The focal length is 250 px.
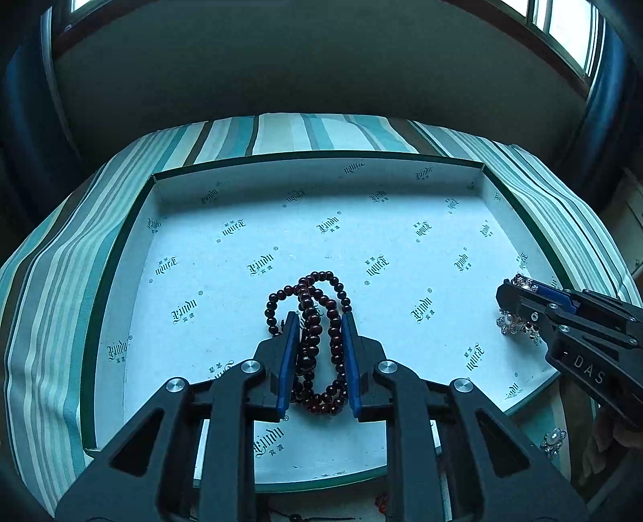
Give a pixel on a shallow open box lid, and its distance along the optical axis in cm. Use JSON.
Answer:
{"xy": [121, 249], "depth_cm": 12.6}

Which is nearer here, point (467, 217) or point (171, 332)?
point (171, 332)

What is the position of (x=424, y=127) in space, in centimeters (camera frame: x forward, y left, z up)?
(38.4, -19.4, 24.6)

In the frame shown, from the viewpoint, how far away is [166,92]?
0.421 m

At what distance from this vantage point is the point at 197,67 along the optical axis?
398 mm

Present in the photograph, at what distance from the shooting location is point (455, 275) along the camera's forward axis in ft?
0.537

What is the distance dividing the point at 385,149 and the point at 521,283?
219 mm

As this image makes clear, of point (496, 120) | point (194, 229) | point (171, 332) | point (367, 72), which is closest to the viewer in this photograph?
point (171, 332)

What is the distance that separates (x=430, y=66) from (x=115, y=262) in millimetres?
758

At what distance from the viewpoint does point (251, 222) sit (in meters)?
0.183

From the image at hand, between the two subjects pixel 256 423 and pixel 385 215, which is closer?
pixel 256 423

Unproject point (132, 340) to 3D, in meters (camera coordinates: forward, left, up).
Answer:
(0.118, 0.121, -0.052)

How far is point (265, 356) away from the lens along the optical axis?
0.286 ft

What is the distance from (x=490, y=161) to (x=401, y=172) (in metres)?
0.278

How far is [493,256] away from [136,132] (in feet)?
2.646

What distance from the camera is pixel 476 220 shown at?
0.204 meters

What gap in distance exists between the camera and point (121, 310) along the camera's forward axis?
11.7 cm

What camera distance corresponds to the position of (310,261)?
0.164m
